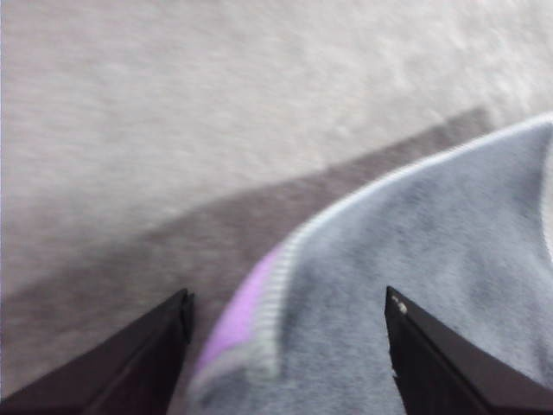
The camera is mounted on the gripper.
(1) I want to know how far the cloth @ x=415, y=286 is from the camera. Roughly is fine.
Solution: Roughly 7in.
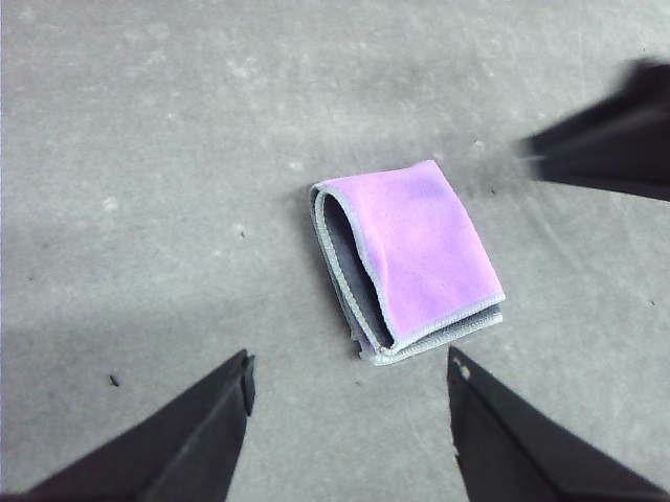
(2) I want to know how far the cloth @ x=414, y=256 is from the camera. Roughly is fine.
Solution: Roughly 13in.
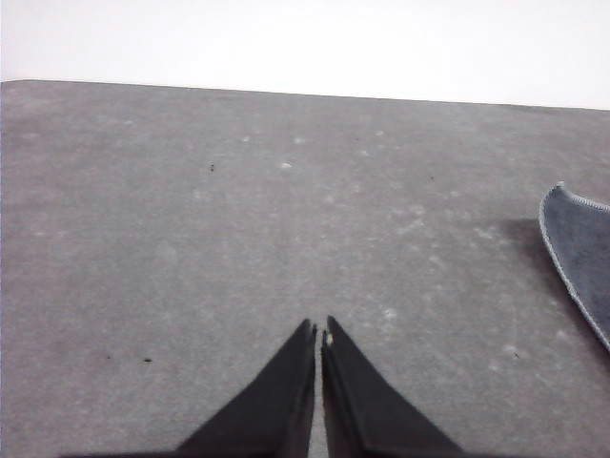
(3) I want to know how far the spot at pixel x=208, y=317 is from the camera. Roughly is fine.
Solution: Roughly 11in.
